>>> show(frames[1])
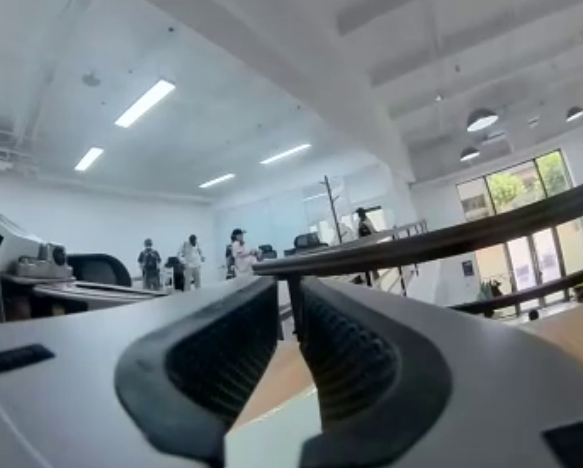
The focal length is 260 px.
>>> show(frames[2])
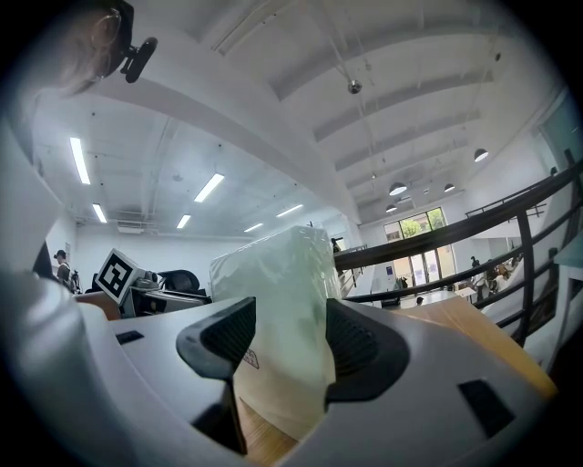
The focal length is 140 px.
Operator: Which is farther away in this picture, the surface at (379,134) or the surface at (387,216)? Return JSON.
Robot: {"result": "surface at (387,216)"}
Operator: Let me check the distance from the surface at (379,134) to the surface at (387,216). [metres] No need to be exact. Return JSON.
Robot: {"result_m": 4.3}
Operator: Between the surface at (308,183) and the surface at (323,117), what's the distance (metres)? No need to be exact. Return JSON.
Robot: {"result_m": 1.8}
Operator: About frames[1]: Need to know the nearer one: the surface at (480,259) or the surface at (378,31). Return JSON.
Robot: {"result": "surface at (378,31)"}
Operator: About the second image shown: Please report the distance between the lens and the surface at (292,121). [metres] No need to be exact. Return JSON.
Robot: {"result_m": 2.4}
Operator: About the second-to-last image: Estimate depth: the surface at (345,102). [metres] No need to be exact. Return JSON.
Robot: {"result_m": 2.6}
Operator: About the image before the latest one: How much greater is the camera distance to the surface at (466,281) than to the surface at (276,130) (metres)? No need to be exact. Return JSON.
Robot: {"result_m": 1.3}
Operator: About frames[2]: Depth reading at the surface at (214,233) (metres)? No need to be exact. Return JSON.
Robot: {"result_m": 6.2}
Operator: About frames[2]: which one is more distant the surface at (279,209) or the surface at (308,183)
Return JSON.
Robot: {"result": "surface at (279,209)"}
